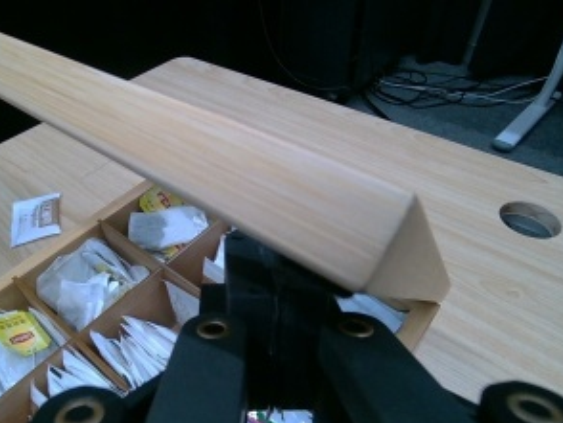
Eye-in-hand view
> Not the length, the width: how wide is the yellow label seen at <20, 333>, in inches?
0.9 in
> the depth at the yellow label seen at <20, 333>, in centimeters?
25.5 cm
